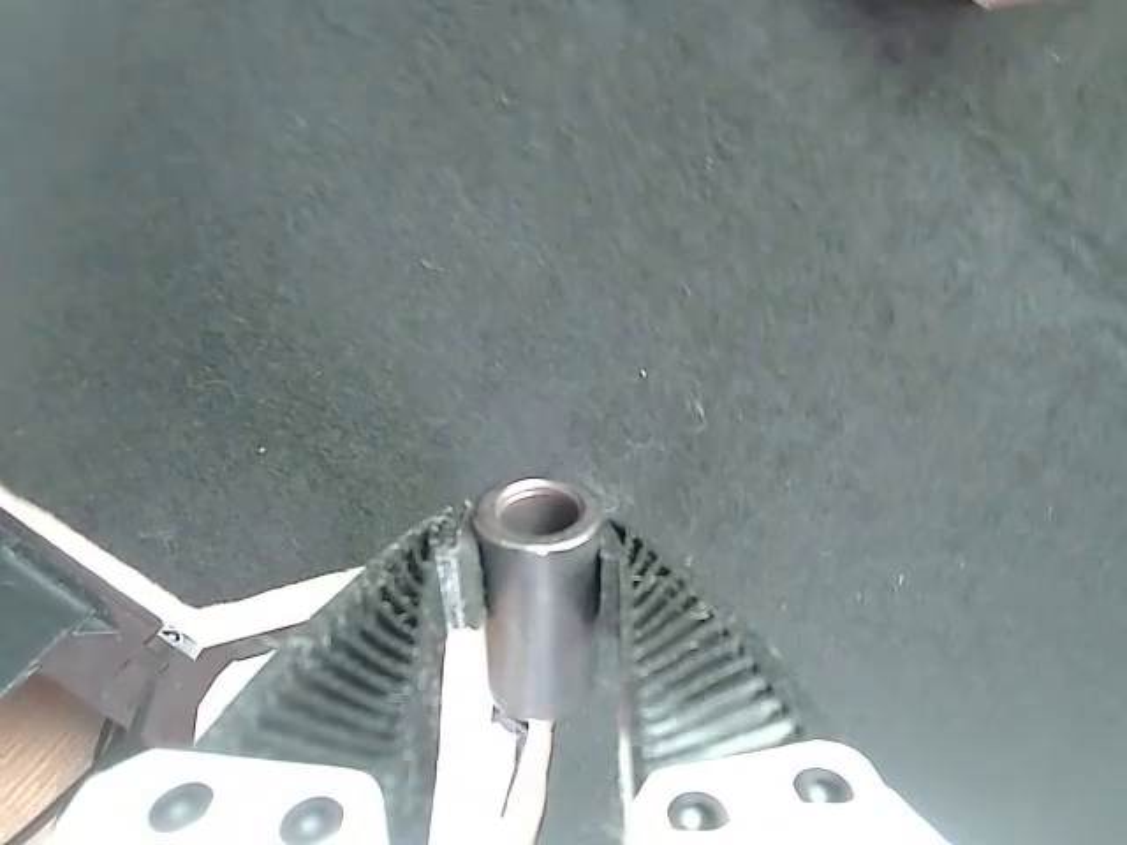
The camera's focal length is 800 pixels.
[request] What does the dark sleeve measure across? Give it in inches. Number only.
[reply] 0.7
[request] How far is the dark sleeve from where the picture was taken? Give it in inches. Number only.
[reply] 4.8
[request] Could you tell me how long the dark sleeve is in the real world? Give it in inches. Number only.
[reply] 1.6
